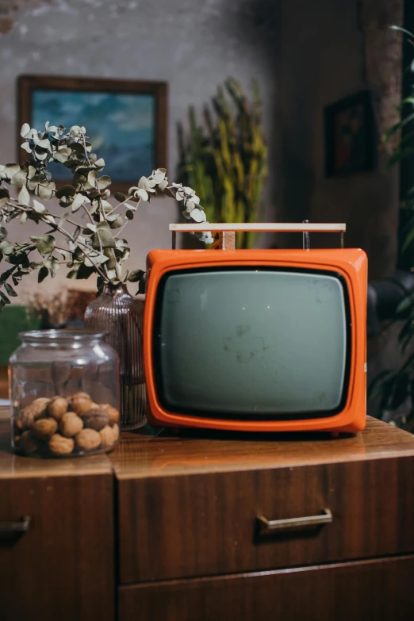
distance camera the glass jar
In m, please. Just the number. 1.48
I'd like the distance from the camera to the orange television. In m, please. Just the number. 1.52
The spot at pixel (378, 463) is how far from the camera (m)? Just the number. 1.45
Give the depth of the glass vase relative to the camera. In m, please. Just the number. 1.61
